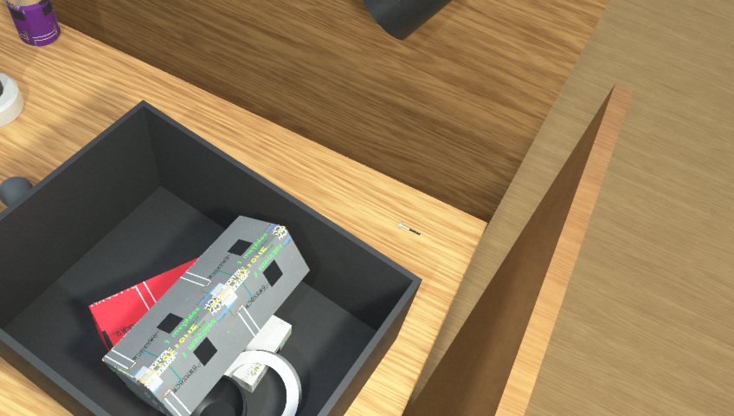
1. Which is further into the scene, the ball at column 13, row 189 or the box at column 209, row 316?
The ball
2. Which is further into the scene, the spot at pixel column 404, row 308 or the spot at pixel column 36, row 39?
The spot at pixel column 36, row 39
3. Which is further into the scene, the spot at pixel column 550, row 362 or the spot at pixel column 636, row 230?
The spot at pixel column 636, row 230
4. Which is further into the scene, the spot at pixel column 562, row 207 or the spot at pixel column 221, row 225?
The spot at pixel column 221, row 225
5. I need to know: is the spot at pixel column 175, row 411 over 20 inches from the camera?
Yes
6. How far from the spot at pixel column 562, row 207 is the box at column 209, row 316? In inches, please.
14.5 inches
7. Compute the norm of the vector from the ball at column 13, row 189 to the spot at pixel column 36, row 39. In inches, please.
11.8 inches
8. Find the real distance, not the image one, between the spot at pixel column 404, row 308 and the spot at pixel column 636, row 230. In inches, please.
60.3 inches
